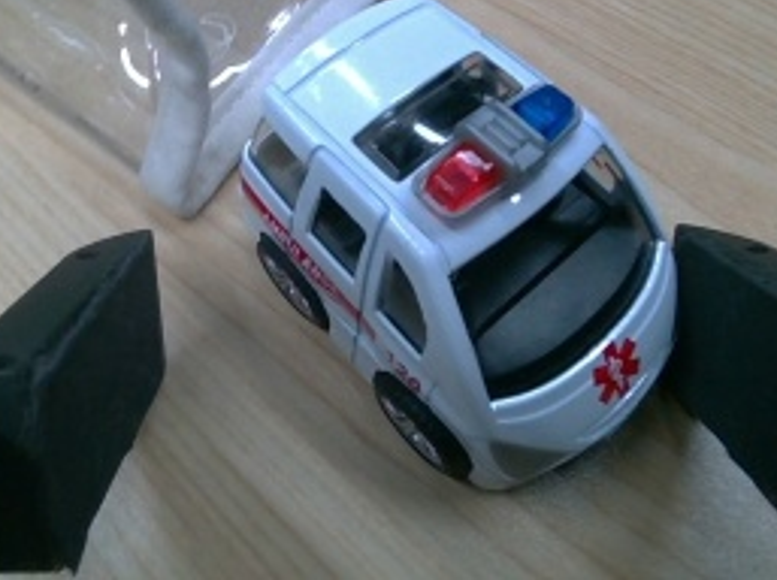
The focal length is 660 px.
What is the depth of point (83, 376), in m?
0.066
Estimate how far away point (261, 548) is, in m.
0.090
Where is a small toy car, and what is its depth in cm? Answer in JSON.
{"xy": [464, 246], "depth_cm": 7.0}
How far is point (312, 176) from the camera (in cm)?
7.8
